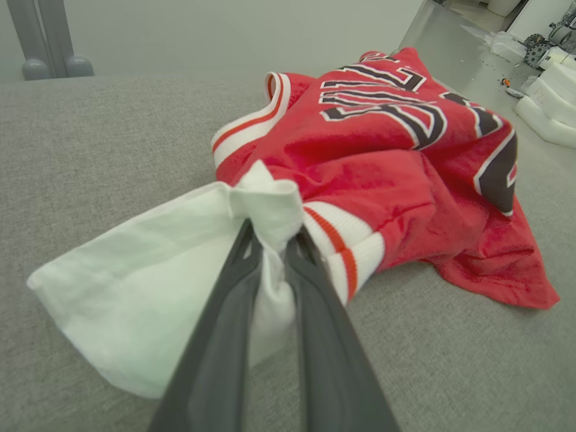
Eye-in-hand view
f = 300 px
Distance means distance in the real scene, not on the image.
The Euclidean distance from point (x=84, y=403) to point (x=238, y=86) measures 28 centimetres.
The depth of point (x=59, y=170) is 16 centimetres.
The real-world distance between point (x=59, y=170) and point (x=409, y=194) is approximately 19 centimetres.
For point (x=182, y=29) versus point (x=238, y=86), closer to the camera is point (x=238, y=86).
